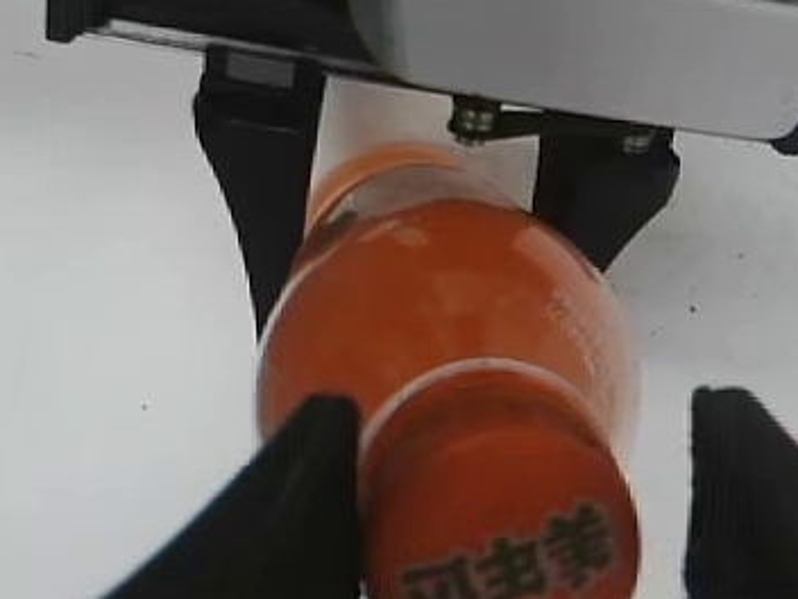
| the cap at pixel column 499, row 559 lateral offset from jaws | Left: 0.004m |
